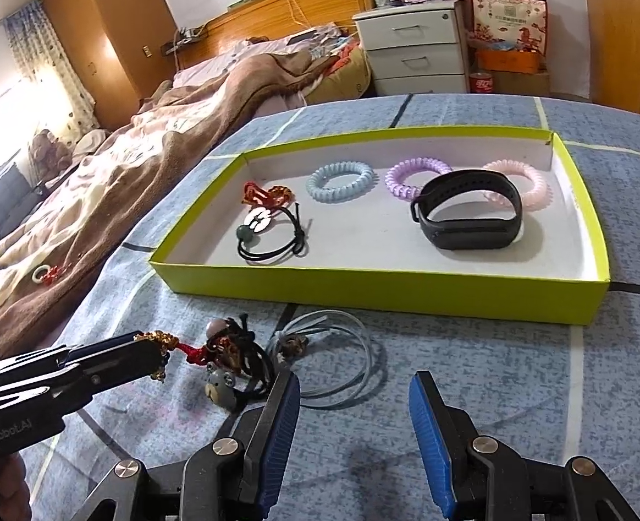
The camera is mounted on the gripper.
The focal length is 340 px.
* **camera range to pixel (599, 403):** 9.7 centimeters
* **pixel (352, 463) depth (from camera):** 12.1 centimeters
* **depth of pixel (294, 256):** 22.2 centimeters
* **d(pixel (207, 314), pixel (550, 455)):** 20.9 centimeters
